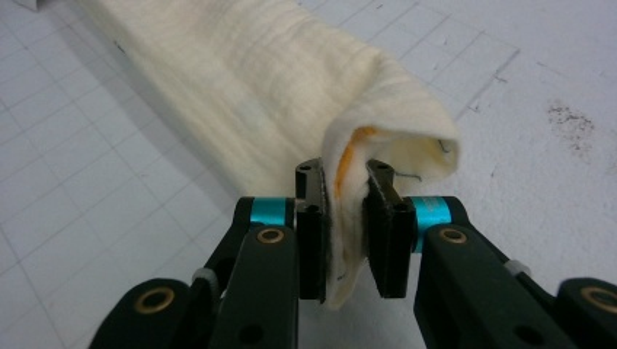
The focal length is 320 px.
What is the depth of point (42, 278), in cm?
10.8
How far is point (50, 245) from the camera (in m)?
0.11
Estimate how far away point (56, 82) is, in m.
0.16
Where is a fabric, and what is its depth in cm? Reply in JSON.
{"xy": [285, 95], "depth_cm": 11.5}
